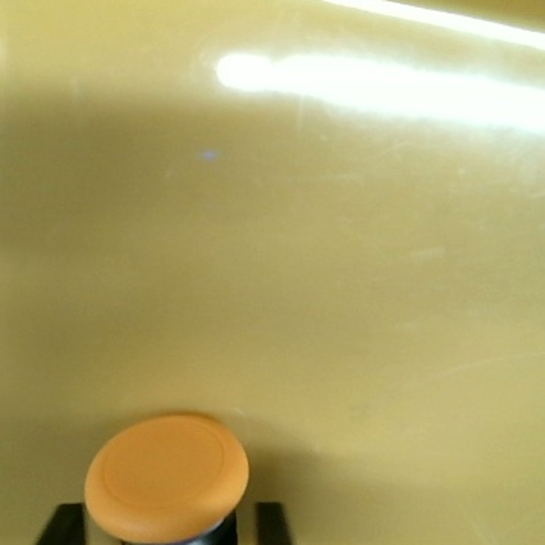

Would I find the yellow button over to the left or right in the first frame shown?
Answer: Left.
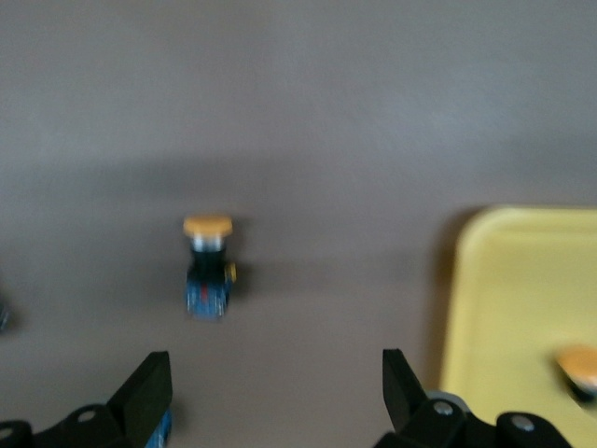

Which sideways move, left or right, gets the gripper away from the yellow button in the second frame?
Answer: Left.
